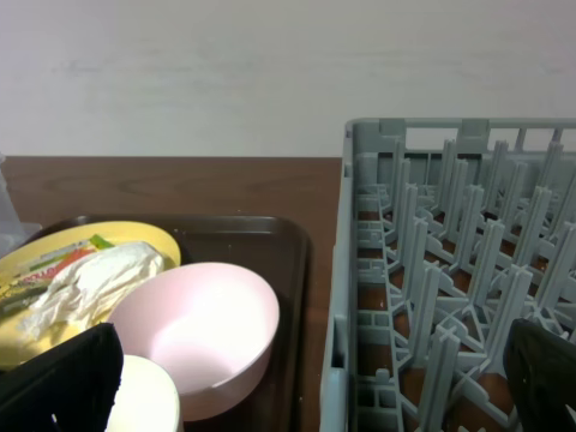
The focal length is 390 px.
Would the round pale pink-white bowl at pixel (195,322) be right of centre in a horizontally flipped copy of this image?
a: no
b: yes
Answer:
b
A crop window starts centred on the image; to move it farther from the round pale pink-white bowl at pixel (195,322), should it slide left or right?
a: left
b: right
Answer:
b
